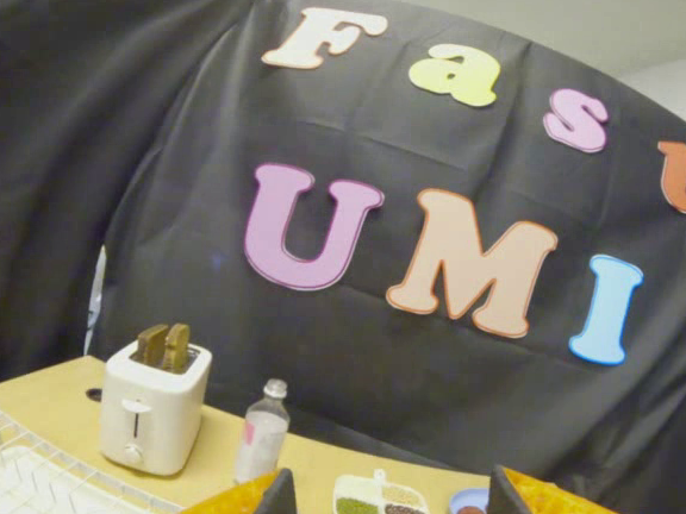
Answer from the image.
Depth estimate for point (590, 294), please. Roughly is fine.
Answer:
It's 837 mm away.
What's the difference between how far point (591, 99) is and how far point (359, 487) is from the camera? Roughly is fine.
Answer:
About 387 mm further away.
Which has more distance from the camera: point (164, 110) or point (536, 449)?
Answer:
Point (164, 110) is deeper.
